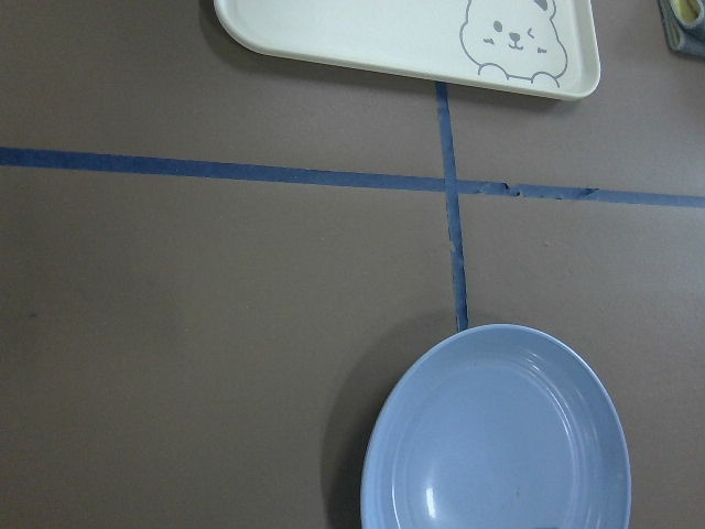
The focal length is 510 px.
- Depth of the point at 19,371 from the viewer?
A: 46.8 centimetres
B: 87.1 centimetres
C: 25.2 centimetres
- C
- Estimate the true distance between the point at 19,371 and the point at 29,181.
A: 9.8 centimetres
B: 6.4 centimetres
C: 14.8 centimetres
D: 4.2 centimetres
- A
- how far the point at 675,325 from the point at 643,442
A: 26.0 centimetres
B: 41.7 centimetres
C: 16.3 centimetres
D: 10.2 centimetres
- D
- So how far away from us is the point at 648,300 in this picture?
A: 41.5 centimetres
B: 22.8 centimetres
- A
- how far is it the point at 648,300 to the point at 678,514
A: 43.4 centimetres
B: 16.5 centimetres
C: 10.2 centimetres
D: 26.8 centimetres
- B
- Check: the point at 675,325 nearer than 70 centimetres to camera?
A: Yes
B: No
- A
